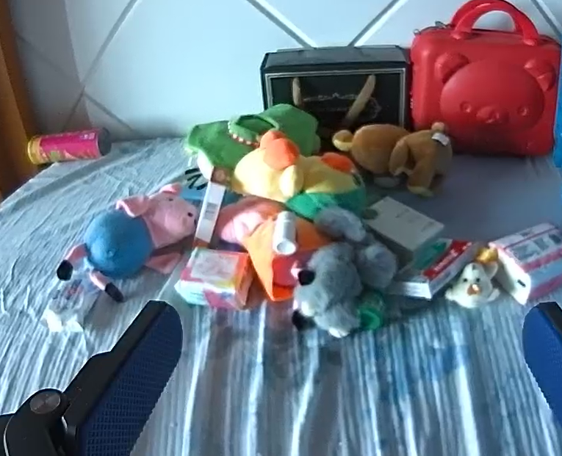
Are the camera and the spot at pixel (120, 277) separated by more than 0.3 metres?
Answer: Yes
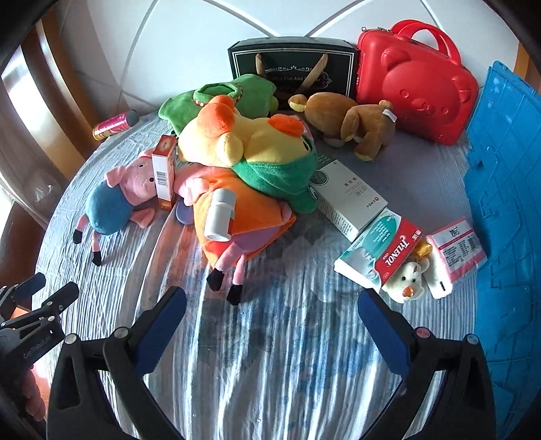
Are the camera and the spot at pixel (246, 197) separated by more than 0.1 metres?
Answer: Yes
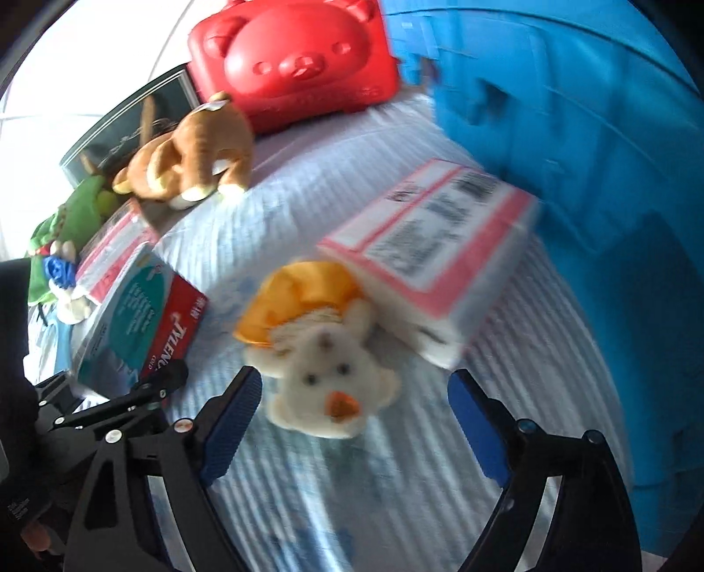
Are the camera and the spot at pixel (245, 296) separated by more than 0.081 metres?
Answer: Yes
